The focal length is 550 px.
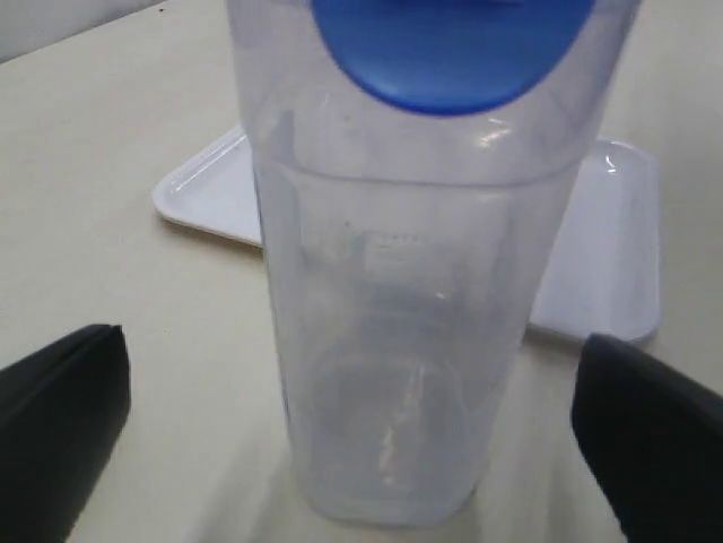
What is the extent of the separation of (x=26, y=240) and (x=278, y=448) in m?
0.186

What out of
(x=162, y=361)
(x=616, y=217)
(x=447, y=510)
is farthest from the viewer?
(x=616, y=217)

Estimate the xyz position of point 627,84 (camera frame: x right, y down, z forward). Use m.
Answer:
(0.221, -0.133, 0.464)

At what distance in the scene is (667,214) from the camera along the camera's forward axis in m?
0.314

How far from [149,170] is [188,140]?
0.139ft

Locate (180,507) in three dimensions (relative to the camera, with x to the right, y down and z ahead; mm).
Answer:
(-57, 83, 179)

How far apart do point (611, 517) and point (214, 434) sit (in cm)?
13.6

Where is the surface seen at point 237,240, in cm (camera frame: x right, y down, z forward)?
(-6.2, -0.3, 28.6)

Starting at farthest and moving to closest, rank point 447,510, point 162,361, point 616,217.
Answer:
point 616,217, point 162,361, point 447,510

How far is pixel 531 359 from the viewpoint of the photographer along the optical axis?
0.230 metres

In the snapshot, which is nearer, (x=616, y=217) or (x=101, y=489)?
(x=101, y=489)

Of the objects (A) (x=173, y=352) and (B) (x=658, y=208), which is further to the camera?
(B) (x=658, y=208)

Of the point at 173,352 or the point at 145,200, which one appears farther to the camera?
the point at 145,200

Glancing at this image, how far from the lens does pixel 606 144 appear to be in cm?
36.4

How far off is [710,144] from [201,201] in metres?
0.336

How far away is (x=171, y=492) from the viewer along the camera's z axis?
18.3 centimetres

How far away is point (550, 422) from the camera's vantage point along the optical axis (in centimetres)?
20.6

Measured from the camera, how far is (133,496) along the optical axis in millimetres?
181

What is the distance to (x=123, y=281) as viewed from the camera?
0.870ft

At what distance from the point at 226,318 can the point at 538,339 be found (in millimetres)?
136

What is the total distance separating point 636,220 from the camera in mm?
304

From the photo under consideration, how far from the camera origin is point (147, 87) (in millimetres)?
452

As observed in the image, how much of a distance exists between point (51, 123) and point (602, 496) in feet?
1.319
